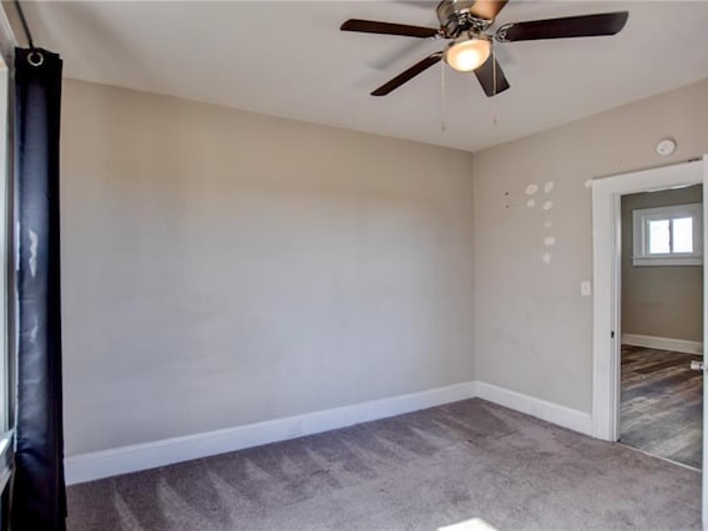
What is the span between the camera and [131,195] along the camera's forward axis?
9.23 feet

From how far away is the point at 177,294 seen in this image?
2.95m

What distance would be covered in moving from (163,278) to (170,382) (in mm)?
731

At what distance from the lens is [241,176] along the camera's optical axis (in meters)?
3.18

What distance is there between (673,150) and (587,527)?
2.49 metres

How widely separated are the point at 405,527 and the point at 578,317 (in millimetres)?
2278

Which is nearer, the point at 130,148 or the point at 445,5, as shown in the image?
the point at 445,5

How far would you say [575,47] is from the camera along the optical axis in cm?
232

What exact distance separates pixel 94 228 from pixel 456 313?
10.7ft

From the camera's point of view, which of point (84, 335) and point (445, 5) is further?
point (84, 335)

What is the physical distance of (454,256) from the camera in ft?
14.0

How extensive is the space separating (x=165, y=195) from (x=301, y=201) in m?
1.03

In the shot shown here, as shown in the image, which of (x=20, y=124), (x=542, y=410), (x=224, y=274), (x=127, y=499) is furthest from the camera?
(x=542, y=410)

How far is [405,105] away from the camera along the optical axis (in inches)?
124

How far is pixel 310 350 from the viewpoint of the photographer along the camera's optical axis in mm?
3449

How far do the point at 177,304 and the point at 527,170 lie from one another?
3242 mm

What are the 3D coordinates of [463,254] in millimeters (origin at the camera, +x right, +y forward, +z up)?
(1137, 4328, 112)

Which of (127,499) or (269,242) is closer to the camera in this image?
(127,499)

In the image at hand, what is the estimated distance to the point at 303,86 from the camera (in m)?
2.81

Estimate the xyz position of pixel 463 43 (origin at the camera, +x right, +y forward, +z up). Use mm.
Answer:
(448, 1707, 917)

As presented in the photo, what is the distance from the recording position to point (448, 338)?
4.21m

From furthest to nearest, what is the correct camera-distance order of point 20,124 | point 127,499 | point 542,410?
point 542,410, point 127,499, point 20,124

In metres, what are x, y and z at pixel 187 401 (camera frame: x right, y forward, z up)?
(-1.20, 2.97, -0.98)
